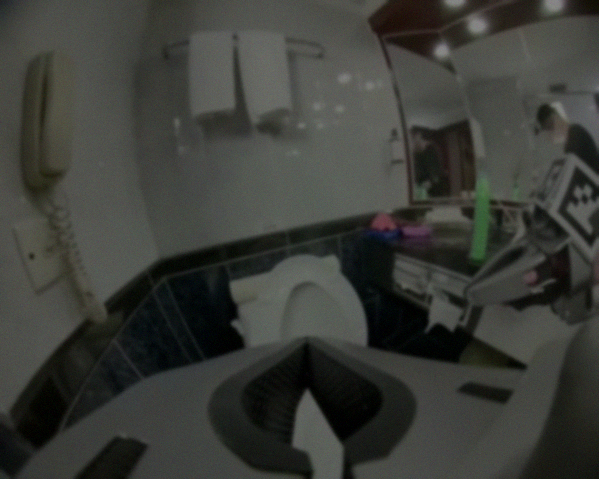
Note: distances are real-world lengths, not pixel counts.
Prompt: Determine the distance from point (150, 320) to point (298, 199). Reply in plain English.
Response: ~60.4 centimeters

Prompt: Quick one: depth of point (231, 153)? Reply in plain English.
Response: The camera is 52.4 centimeters from point (231, 153).

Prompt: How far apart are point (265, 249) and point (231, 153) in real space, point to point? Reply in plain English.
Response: It's about 34.7 centimeters.

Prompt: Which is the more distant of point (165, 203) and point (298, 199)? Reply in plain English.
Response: It's point (298, 199).

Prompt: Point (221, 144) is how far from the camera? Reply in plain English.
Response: About 50.7 centimeters from the camera.

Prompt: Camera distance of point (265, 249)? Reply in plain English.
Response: 62.1 centimeters.

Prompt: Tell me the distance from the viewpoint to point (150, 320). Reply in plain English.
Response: Depth: 34.9 centimeters.

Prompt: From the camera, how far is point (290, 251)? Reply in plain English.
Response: Approximately 65.6 centimeters.

